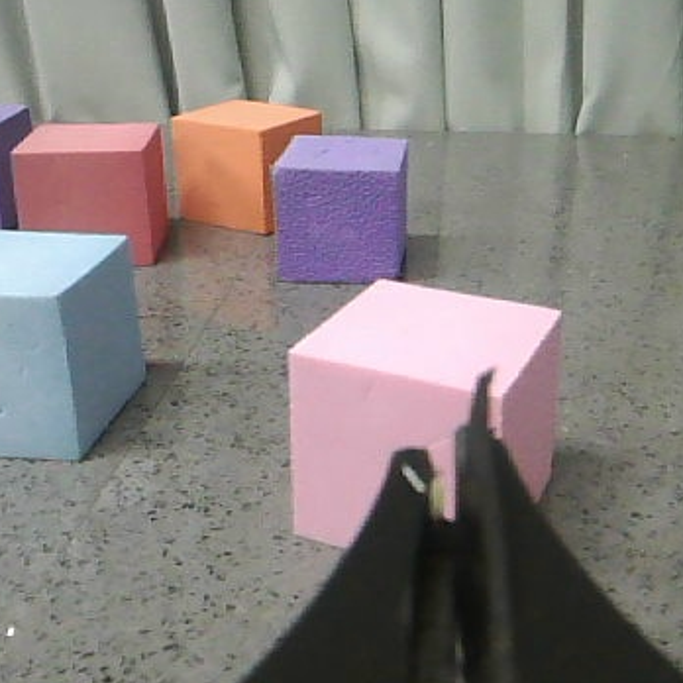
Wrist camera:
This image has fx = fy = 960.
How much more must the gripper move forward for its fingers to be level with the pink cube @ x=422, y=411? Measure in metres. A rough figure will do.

0.12

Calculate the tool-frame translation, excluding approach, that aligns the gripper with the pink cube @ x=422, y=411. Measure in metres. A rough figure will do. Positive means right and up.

(-0.01, -0.06)

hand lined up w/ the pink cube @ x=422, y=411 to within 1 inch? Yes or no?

no

